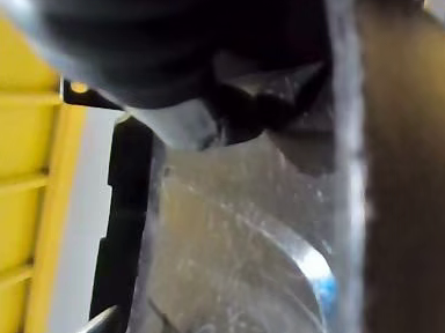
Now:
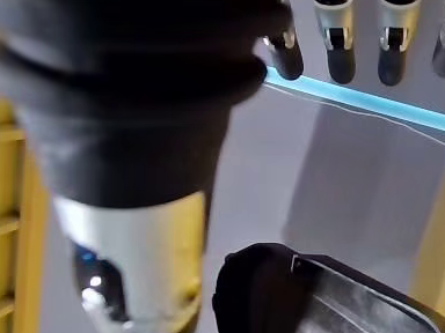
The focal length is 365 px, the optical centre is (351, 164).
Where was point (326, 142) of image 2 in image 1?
hidden
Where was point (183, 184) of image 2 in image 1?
on the gripper
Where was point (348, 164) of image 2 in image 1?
hidden
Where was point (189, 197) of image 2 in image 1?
on the gripper
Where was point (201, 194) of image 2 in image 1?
on the gripper
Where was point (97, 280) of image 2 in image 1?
moved
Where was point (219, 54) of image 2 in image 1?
on the gripper
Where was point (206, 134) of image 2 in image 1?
on the gripper
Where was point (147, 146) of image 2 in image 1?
on the gripper
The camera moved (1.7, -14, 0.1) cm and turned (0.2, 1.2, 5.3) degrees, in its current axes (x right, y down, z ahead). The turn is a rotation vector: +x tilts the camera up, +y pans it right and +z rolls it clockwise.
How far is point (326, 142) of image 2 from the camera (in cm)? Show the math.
In image 1: hidden, so can't triangulate
Estimated depth ~ 87.1 cm
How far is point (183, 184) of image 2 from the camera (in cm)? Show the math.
In image 1: it moves with the camera, so can't triangulate
Estimated depth ~ 6.0 cm
